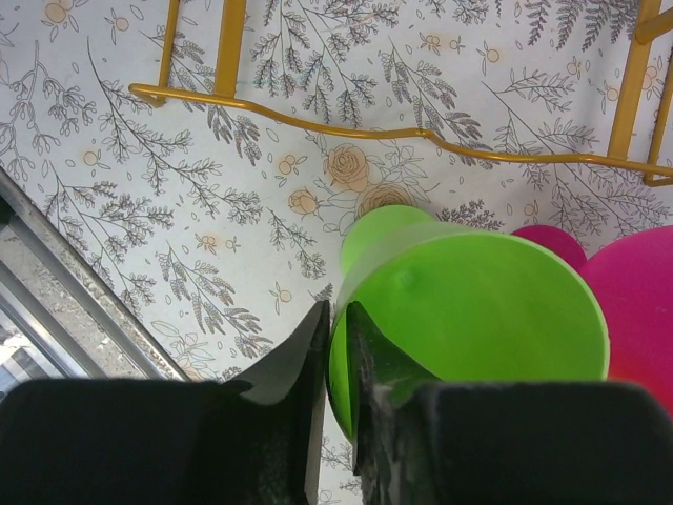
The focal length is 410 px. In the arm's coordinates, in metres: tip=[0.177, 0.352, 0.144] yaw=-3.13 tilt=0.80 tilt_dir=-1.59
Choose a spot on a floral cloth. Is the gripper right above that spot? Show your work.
Floral cloth: pixel (211, 213)
Going straight down, the gripper lands at: (335, 269)
Error right in the picture: about -0.084 m
Error up in the picture: about 0.039 m
Picture right, in the arm's axes = (cos(yaw), sin(yaw)) = (cos(-3.13), sin(-3.13)) = (-1.000, -0.012)
Picture up, in the arm's axes = (-sin(yaw), cos(yaw)) = (0.012, -1.000)
Move = error right * picture right + error up * picture up = -0.084 * (-1.000, -0.012) + 0.039 * (0.012, -1.000) = (0.084, -0.038) m
New position = tip + move = (0.177, 0.352) + (0.084, -0.038) = (0.261, 0.314) m
Length of the move = sqrt(0.084^2 + (-0.038)^2) = 0.092 m
Lined up (within 0.02 m)? 0.092 >= 0.02, so no
